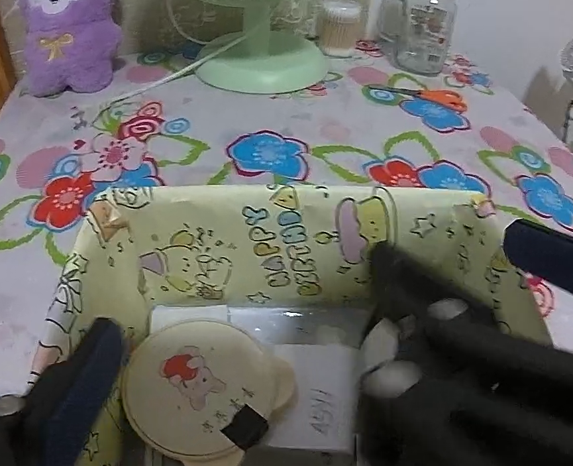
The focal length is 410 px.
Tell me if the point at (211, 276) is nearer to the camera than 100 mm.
no
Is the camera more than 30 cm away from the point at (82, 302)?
no
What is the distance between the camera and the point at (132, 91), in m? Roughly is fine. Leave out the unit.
0.44
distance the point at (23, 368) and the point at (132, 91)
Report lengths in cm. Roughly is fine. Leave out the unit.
35
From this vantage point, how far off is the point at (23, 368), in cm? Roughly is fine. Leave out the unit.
21
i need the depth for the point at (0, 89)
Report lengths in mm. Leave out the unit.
450
